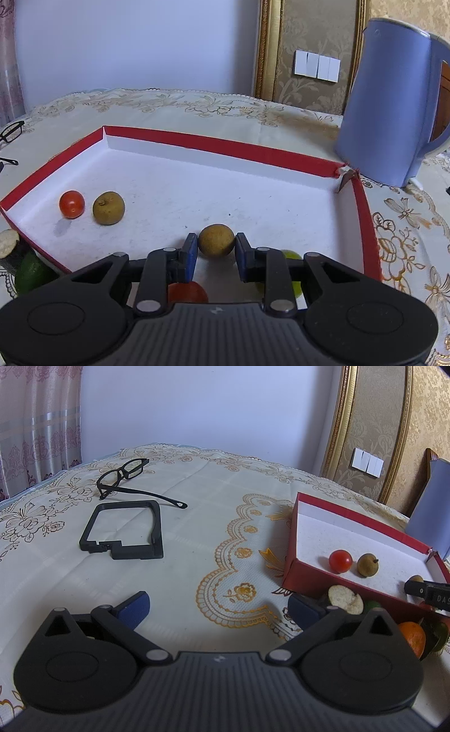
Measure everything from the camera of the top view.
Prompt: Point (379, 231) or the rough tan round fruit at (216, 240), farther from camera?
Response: That would be point (379, 231).

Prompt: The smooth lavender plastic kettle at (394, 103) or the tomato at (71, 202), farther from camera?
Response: That would be the smooth lavender plastic kettle.

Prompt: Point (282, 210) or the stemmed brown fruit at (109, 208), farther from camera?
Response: That would be point (282, 210).

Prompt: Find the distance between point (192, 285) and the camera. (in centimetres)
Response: The depth is 12cm.

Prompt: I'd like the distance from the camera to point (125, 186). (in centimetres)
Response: 22cm or so.

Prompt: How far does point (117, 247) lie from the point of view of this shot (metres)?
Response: Roughly 0.16m from the viewpoint.

